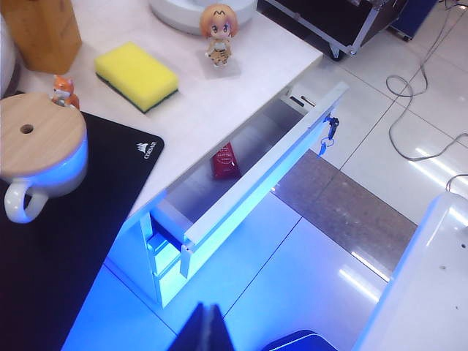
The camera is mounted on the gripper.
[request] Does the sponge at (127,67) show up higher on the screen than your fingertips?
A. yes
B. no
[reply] A. yes
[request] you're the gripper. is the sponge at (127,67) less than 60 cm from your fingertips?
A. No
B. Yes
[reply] B. Yes
